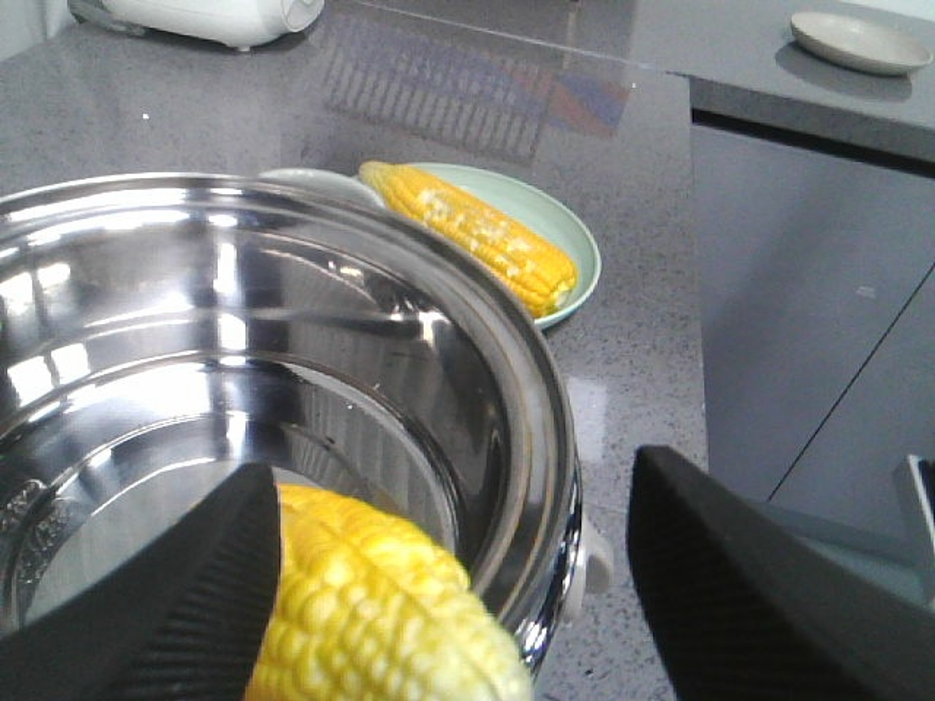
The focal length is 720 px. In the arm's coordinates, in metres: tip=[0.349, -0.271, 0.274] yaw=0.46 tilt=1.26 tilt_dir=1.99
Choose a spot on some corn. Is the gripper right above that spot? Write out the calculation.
Corn: at (541, 273)
Spot straight below the gripper: (433, 570)
Error right in the picture ≈ 0.082 m
Error up in the picture ≈ 0.287 m
Picture right, in the arm's axes = (cos(yaw), sin(yaw)) = (cos(0.46), sin(0.46)) = (0.896, 0.444)
Picture up, in the arm's axes = (-sin(yaw), cos(yaw)) = (-0.444, 0.896)
Move = error right · picture right + error up · picture up = 0.082 · (0.896, 0.444) + 0.287 · (-0.444, 0.896) = (-0.054, 0.294) m
Target = tip + move = (0.349, -0.271) + (-0.054, 0.294) = (0.295, 0.023) m
Distance to move = √((-0.054)² + 0.294²) = 0.299 m
Lined up (within 0.02 m)? 0.299 ≥ 0.02, so no
